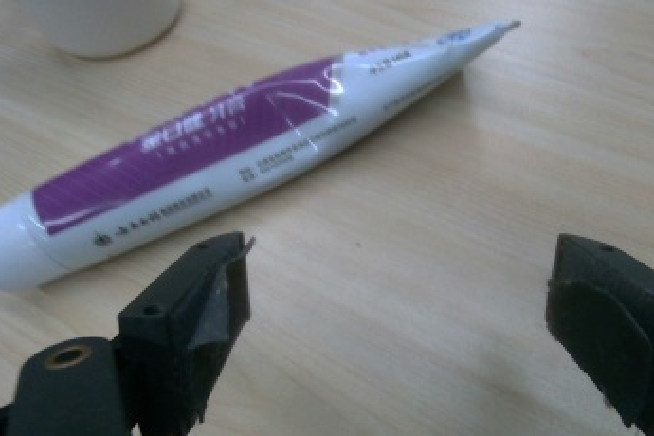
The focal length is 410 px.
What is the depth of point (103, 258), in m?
0.140
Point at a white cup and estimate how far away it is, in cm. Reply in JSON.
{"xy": [95, 29], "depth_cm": 18.9}
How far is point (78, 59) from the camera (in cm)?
21.2
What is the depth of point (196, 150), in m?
0.139
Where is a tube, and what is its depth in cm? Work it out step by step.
Location: (249, 139)
Endpoints: (221, 98), (265, 190)
Apparent size = √((265 - 221)² + (190 - 98)²) = 102 px
True size ≈ 3.6 cm
Depth = focal length × true size / apparent size = 410 × 3.6 / 102 = 14.5 cm
